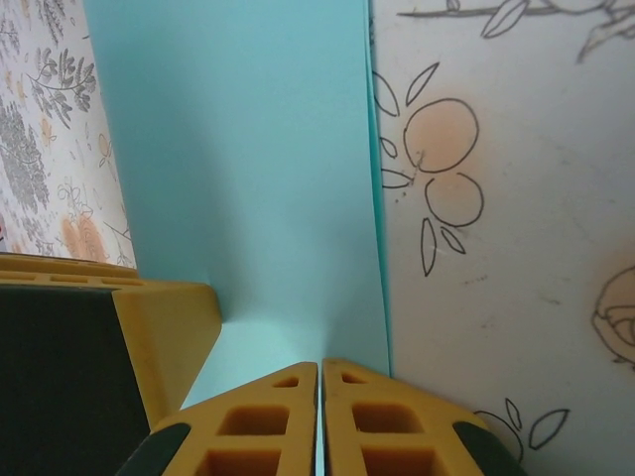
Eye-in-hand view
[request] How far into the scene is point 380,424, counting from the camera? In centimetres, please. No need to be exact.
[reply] ~7 cm
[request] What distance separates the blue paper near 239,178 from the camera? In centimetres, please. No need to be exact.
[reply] ~10 cm
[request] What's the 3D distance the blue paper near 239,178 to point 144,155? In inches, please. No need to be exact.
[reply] ~2 in
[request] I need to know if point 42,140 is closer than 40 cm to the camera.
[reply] yes
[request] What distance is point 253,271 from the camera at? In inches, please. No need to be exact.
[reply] ~4 in
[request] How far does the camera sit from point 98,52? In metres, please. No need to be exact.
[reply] ~0.13 m
